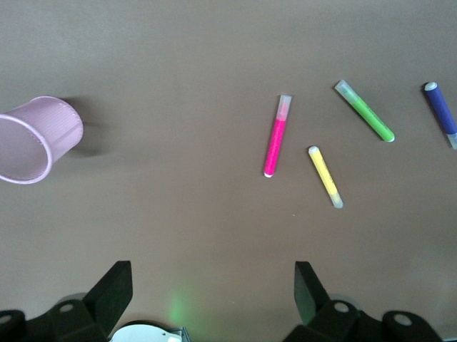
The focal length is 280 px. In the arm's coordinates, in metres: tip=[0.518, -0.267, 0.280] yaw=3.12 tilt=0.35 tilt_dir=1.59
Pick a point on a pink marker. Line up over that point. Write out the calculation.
Pink marker: pixel (286, 99)
Spot straight below the gripper: (219, 134)
Error right in the picture: about 0.099 m
Error up in the picture: about 0.053 m
Picture right, in the arm's axes = (cos(yaw), sin(yaw)) = (cos(3.12), sin(3.12)) = (-1.000, 0.022)
Picture up, in the arm's axes = (-sin(yaw), cos(yaw)) = (-0.022, -1.000)
Move = error right * picture right + error up * picture up = 0.099 * (-1.000, 0.022) + 0.053 * (-0.022, -1.000) = (-0.100, -0.051) m
Goal = tip + move = (0.518, -0.267) + (-0.100, -0.051) = (0.418, -0.318) m
Length of the move = sqrt((-0.100)^2 + (-0.051)^2) = 0.112 m
Lined up already (within 0.02 m)? 0.112 >= 0.02, so no
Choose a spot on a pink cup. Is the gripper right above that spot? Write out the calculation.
Pink cup: pixel (40, 130)
Spot straight below the gripper: (219, 134)
Error right in the picture: about -0.205 m
Error up in the picture: about 0.041 m
Picture right, in the arm's axes = (cos(yaw), sin(yaw)) = (cos(3.12), sin(3.12)) = (-1.000, 0.022)
Picture up, in the arm's axes = (-sin(yaw), cos(yaw)) = (-0.022, -1.000)
Move = error right * picture right + error up * picture up = -0.205 * (-1.000, 0.022) + 0.041 * (-0.022, -1.000) = (0.204, -0.046) m
Goal = tip + move = (0.518, -0.267) + (0.204, -0.046) = (0.722, -0.313) m
Length of the move = sqrt(0.204^2 + (-0.046)^2) = 0.209 m
Lined up (within 0.02 m)? 0.209 >= 0.02, so no
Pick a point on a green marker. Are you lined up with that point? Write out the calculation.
Green marker: pixel (343, 88)
Spot straight below the gripper: (219, 134)
Error right in the picture: about 0.180 m
Error up in the picture: about 0.066 m
Picture right, in the arm's axes = (cos(yaw), sin(yaw)) = (cos(3.12), sin(3.12)) = (-1.000, 0.022)
Picture up, in the arm's axes = (-sin(yaw), cos(yaw)) = (-0.022, -1.000)
Move = error right * picture right + error up * picture up = 0.180 * (-1.000, 0.022) + 0.066 * (-0.022, -1.000) = (-0.181, -0.062) m
Goal = tip + move = (0.518, -0.267) + (-0.181, -0.062) = (0.337, -0.329) m
Length of the move = sqrt((-0.181)^2 + (-0.062)^2) = 0.191 m
Lined up (within 0.02 m)? 0.191 >= 0.02, so no
